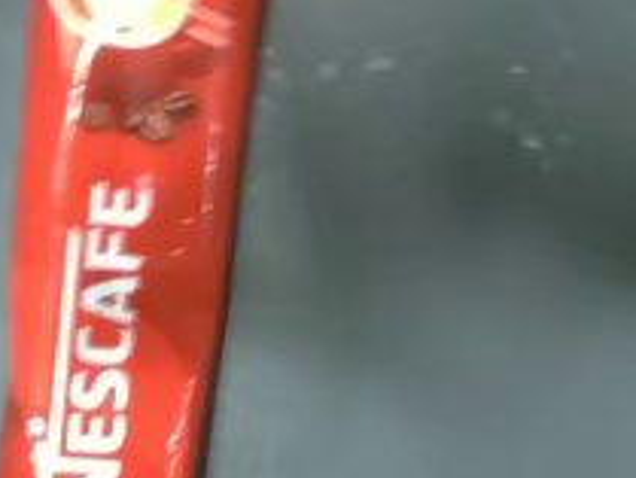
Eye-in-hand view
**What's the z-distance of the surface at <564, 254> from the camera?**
5.7 in

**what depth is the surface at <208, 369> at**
5.6 in

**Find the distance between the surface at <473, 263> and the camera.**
5.7 in

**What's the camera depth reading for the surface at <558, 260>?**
5.7 in

